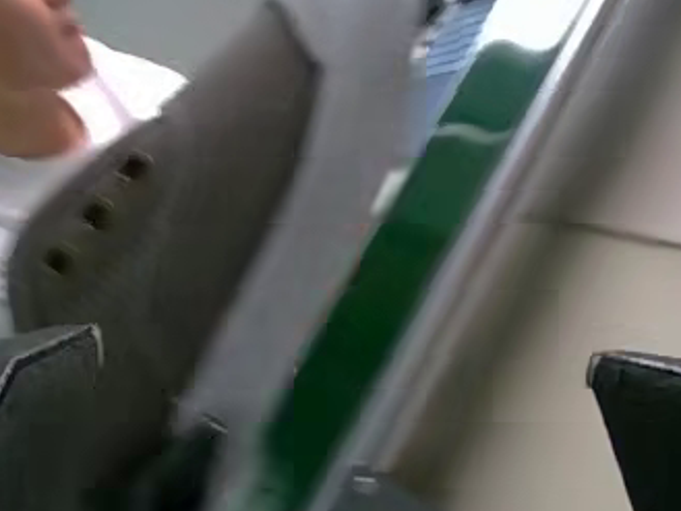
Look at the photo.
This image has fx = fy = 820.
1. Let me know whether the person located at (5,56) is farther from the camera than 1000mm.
No
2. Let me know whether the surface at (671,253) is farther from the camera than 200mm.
Yes
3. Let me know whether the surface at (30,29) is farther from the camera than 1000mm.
No
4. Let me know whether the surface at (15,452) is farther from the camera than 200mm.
No
